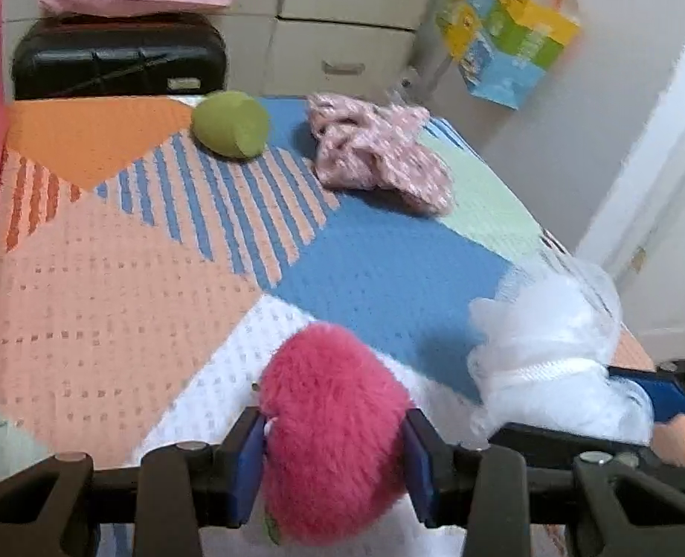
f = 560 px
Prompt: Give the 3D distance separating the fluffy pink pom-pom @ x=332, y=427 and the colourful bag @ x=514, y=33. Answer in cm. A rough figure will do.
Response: ~80 centimetres

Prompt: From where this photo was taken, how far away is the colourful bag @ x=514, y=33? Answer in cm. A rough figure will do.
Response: ~77 centimetres

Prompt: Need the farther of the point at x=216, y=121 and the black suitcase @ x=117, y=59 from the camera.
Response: the black suitcase @ x=117, y=59

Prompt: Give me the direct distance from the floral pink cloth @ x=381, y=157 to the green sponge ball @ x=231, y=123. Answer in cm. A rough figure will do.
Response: ~9 centimetres

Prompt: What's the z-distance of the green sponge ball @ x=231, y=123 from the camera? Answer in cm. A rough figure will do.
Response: ~31 centimetres

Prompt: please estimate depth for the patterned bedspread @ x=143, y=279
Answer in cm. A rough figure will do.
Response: ~25 centimetres

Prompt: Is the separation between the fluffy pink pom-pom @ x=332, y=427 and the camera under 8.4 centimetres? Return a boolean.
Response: false

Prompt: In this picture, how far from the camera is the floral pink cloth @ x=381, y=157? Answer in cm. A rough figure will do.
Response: ~31 centimetres

